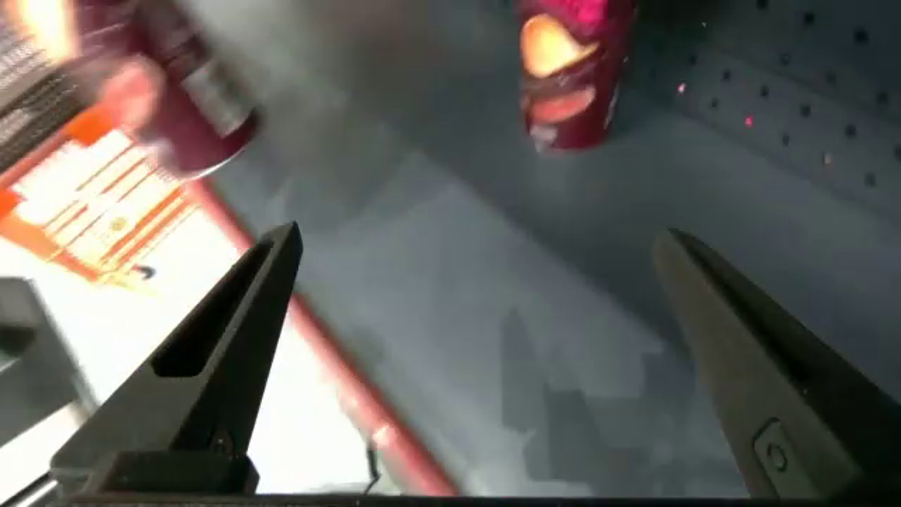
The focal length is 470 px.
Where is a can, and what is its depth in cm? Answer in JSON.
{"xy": [577, 30], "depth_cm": 25.9}
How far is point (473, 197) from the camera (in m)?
0.342
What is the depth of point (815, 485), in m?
0.071
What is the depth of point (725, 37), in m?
0.301
